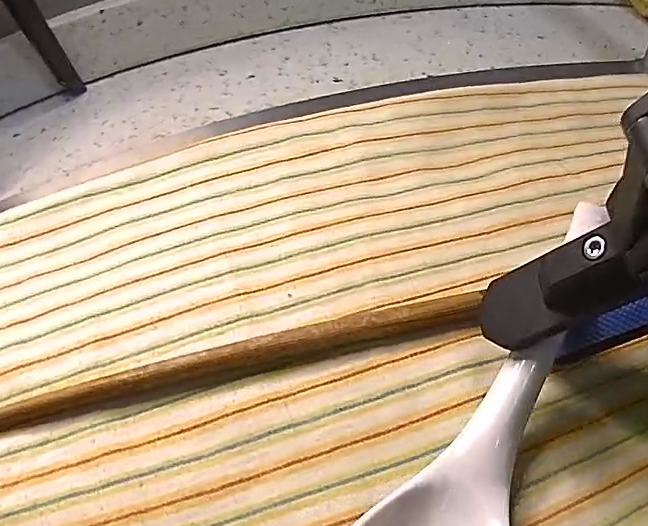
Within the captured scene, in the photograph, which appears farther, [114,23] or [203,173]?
[114,23]

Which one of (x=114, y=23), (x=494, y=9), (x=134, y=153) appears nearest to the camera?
(x=134, y=153)

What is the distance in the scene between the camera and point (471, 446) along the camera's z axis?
4.77 inches

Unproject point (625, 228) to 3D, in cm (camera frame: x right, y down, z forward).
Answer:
(5.7, -0.9, 11.0)

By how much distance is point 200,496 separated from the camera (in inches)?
5.46

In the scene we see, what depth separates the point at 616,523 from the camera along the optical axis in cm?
12.7

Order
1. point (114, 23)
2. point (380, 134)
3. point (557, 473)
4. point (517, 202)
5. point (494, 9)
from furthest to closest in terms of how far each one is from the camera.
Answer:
point (494, 9), point (114, 23), point (380, 134), point (517, 202), point (557, 473)

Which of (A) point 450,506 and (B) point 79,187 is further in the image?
(B) point 79,187

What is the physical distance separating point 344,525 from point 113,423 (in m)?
0.068

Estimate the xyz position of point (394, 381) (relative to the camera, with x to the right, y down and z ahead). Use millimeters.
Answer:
(18, 31, 158)

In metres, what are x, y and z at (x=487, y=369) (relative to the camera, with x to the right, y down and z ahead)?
(0.044, 0.028, 0.160)

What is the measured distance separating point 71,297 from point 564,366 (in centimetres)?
15.0

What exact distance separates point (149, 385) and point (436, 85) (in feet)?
0.772

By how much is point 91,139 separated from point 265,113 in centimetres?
9.3

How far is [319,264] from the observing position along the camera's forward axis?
0.612 ft

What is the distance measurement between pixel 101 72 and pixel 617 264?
32.9cm

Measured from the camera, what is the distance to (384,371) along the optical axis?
0.160m

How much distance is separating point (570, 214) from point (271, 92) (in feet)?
0.608

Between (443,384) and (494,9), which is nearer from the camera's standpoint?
(443,384)

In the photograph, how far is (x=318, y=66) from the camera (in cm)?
34.5

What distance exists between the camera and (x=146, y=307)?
179mm

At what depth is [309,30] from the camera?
37.9 cm

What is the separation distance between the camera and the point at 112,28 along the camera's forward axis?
0.336 metres
